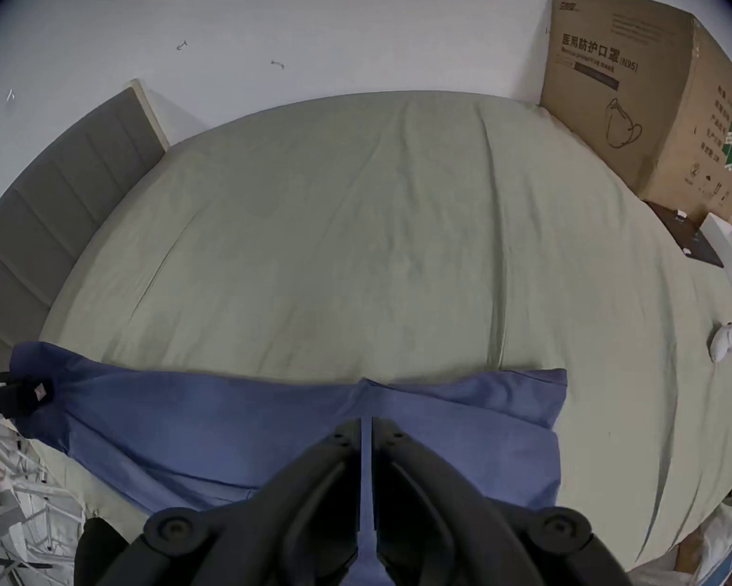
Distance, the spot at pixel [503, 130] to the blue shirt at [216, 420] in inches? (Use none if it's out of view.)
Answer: 28.7 inches.
